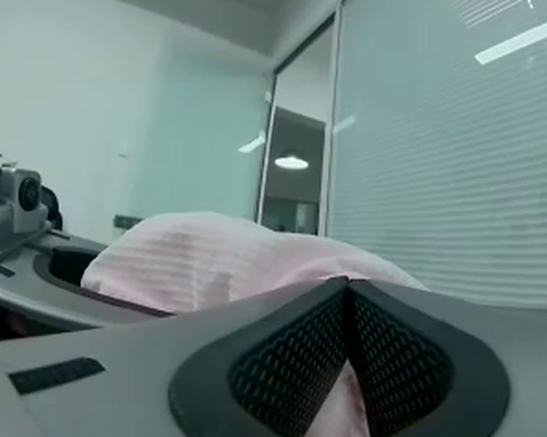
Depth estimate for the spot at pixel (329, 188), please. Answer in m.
1.15
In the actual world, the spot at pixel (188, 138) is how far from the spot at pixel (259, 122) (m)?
0.51
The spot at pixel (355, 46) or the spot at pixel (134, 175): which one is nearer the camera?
spot at pixel (355, 46)
